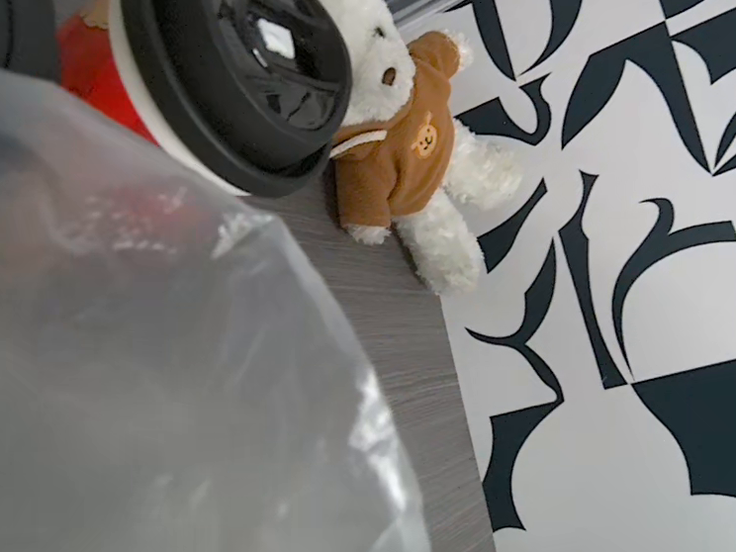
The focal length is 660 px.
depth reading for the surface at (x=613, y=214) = 683 millimetres.
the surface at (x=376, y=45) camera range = 496 millimetres.
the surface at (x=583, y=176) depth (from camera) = 701 millimetres.
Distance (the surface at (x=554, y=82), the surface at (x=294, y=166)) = 559 millimetres.
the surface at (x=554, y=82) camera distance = 723 millimetres.
